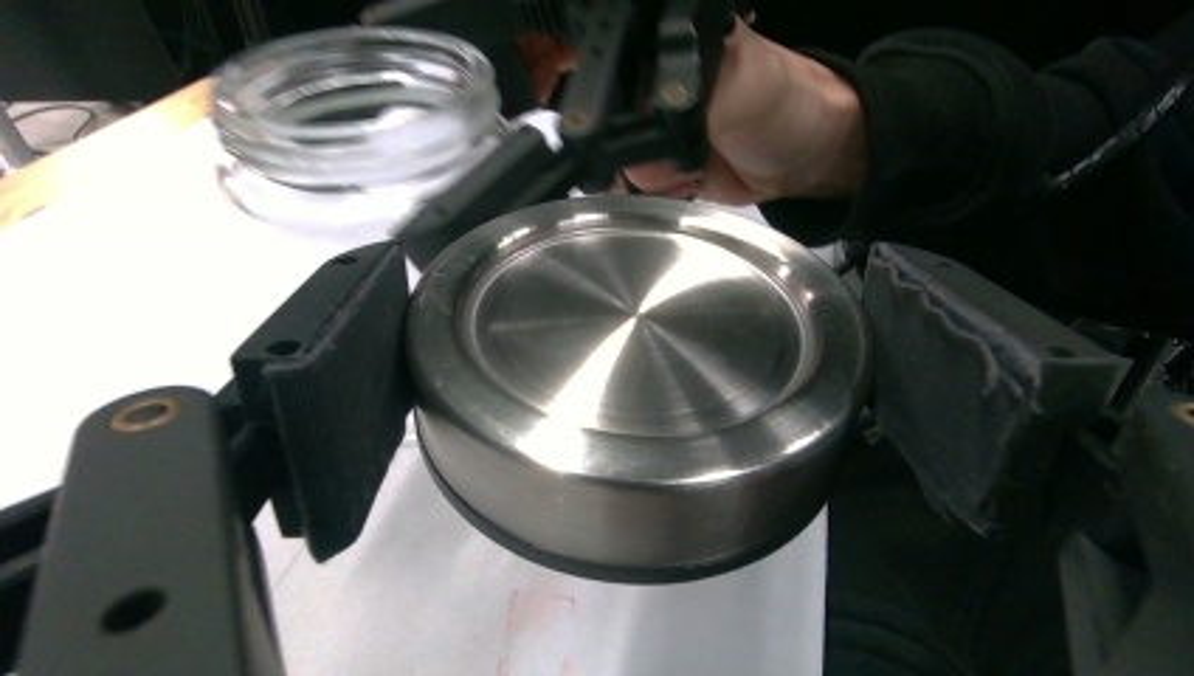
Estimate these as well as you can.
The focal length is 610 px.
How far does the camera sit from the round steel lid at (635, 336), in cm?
10.3
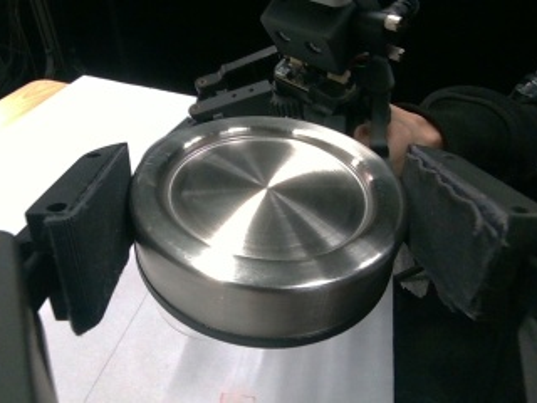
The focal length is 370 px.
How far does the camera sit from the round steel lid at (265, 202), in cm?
10.2
